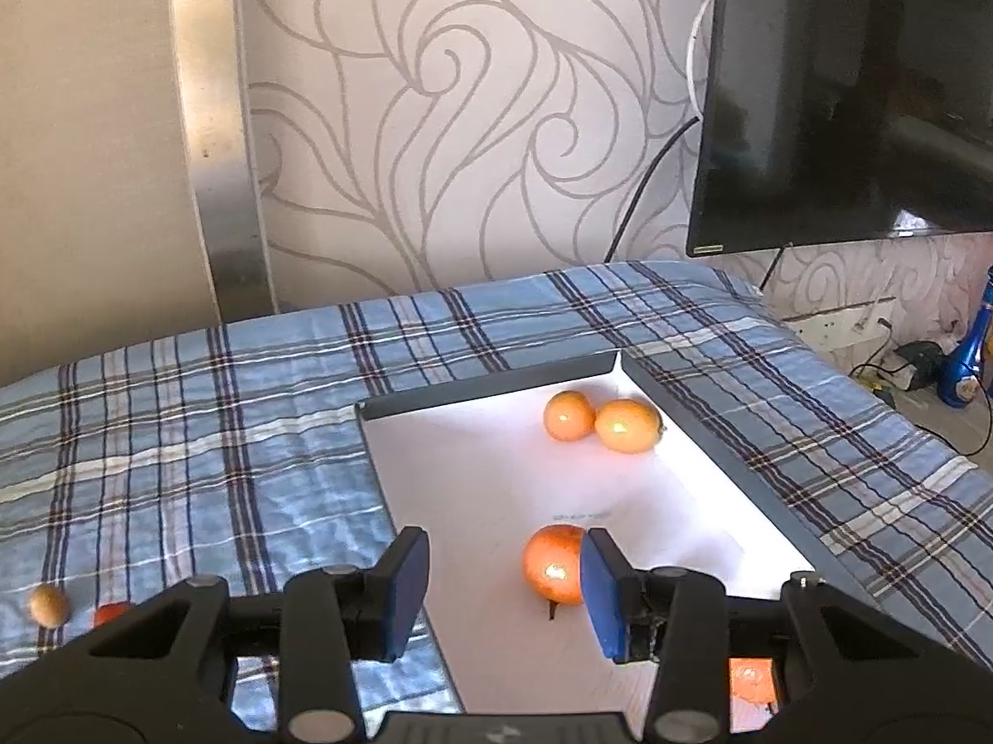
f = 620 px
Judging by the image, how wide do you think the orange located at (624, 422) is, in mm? Approximately 39 millimeters
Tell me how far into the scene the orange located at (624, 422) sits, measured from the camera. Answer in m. Approximately 0.356 meters
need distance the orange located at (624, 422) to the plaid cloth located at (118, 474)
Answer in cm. Approximately 32.1 centimeters
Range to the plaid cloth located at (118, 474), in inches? Approximately 13.5 inches
